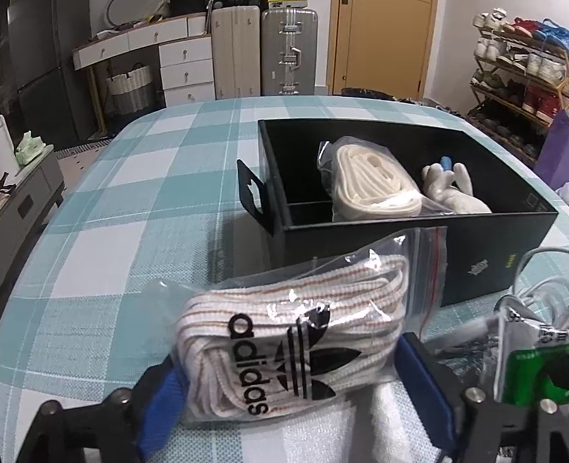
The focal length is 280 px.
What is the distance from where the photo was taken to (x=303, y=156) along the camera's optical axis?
200mm

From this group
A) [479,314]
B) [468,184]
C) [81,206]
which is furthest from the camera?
[81,206]

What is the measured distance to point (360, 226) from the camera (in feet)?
0.32

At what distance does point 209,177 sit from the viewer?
0.879 ft

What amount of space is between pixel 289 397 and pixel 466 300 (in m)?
0.13

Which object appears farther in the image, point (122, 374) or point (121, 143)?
point (121, 143)

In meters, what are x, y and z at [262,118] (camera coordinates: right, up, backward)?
(-0.034, 0.173, -0.407)

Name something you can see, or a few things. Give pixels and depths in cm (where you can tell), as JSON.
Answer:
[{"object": "shoe rack", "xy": [527, 78]}, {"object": "black box", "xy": [462, 253], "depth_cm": 11.9}, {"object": "low grey cabinet", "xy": [10, 211]}]

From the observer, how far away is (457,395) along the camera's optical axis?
0.06m

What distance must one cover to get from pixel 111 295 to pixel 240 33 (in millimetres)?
1797

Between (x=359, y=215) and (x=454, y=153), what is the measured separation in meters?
0.15

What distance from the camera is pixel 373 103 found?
512mm

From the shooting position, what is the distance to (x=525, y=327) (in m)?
0.08

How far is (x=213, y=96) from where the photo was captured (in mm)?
1696

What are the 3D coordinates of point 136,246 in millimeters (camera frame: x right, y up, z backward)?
(-112, -9, -195)

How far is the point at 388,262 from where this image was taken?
0.318ft

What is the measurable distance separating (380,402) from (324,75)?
244.0cm

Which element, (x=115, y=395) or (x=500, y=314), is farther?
(x=500, y=314)
